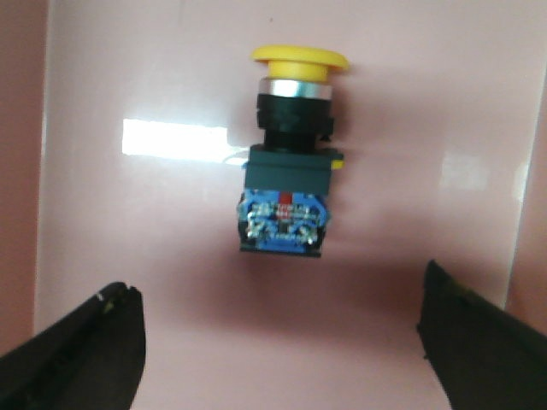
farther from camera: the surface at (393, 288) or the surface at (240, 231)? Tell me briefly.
It would be the surface at (393, 288).
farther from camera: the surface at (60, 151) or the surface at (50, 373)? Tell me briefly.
It would be the surface at (60, 151).
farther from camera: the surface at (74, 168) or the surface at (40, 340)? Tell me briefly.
It would be the surface at (74, 168).
